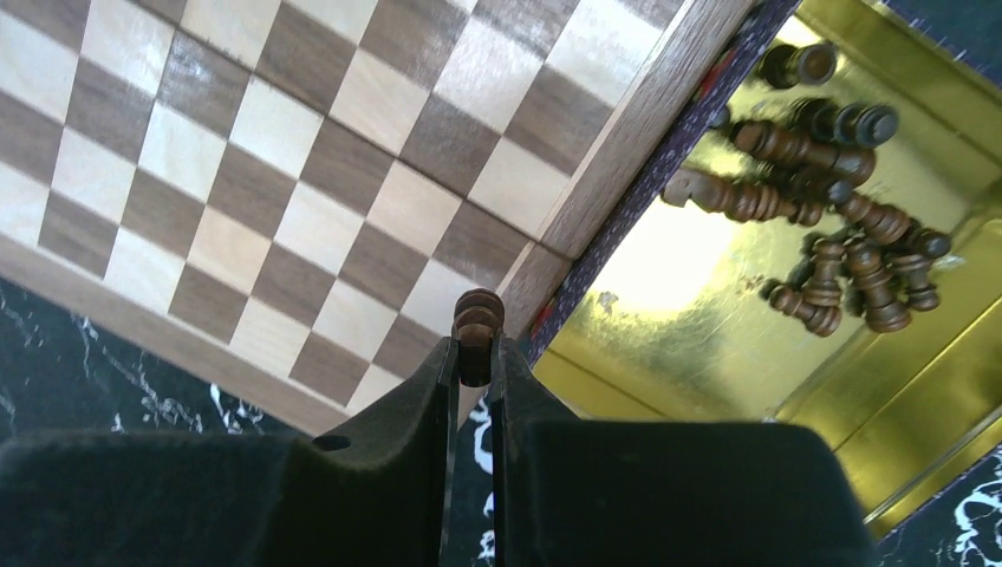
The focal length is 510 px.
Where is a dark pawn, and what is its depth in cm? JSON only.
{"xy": [889, 318], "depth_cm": 21.4}
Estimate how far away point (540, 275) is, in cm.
21.3
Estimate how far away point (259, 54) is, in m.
0.189
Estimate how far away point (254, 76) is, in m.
0.191
